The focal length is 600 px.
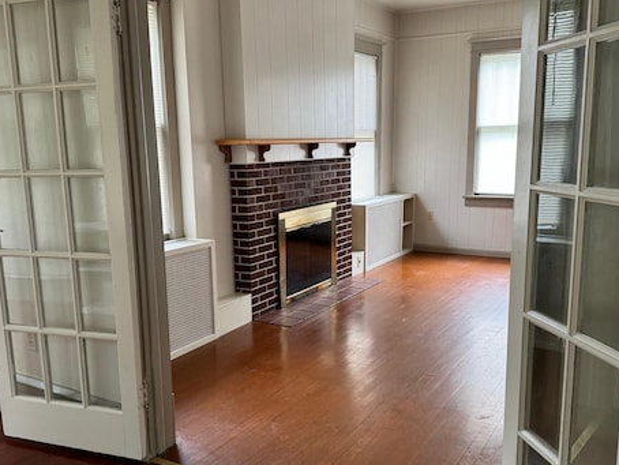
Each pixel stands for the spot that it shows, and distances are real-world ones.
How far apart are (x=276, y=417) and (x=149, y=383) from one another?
0.74m

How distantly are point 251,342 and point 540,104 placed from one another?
3.02 m

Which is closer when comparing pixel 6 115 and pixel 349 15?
pixel 6 115

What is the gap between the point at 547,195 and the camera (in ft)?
5.28

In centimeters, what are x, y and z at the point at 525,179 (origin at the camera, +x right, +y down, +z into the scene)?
(59, -14, 165)

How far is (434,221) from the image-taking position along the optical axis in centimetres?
749

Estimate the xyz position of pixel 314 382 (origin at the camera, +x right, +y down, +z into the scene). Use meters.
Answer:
(0.03, 0.88, 3.50)

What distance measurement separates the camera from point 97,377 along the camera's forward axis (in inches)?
105

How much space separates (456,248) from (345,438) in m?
4.93

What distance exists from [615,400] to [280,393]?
2196 millimetres

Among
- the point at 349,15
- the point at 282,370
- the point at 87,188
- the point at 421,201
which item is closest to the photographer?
the point at 87,188

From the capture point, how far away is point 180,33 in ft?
13.4

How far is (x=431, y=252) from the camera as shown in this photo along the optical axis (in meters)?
7.52

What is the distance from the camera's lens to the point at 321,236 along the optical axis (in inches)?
219

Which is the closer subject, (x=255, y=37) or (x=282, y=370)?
(x=282, y=370)

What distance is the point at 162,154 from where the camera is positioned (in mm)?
4158

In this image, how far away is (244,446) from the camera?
2749 millimetres

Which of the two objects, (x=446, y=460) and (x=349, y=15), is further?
(x=349, y=15)

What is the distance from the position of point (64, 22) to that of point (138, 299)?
115 centimetres

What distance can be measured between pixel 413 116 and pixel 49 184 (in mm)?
5494

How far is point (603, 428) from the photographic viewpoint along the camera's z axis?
4.78 feet

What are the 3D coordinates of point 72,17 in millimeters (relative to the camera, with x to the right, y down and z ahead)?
(-941, -855, 2441)

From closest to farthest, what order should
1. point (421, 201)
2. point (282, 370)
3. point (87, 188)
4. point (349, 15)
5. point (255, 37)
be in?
point (87, 188)
point (282, 370)
point (255, 37)
point (349, 15)
point (421, 201)
